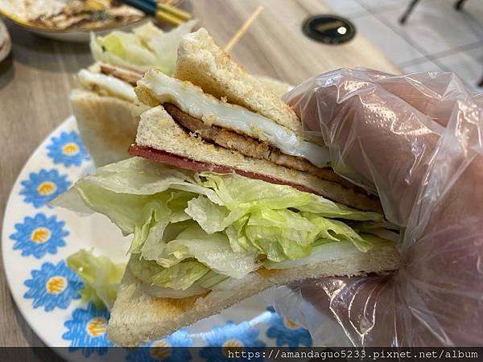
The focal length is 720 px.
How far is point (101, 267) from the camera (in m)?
0.320
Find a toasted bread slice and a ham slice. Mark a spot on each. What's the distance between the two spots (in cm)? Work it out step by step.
Toasted bread slice: at (189, 310), depth ≈ 26.2 cm
Ham slice: at (204, 166), depth ≈ 25.8 cm
Difference in the image plane ≈ 5.3 cm
Depth difference = 26.2 - 25.8 = 0.4 cm
Distance = √(difference in the image plane² + depth difference²) = √(5.3² + 0.4²) = 5.3 cm
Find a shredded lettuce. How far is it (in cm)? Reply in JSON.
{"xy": [219, 224], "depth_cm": 25.2}
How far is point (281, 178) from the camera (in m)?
0.264
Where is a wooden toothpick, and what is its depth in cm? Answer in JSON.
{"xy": [243, 29], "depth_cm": 42.7}
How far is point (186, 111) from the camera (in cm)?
25.4
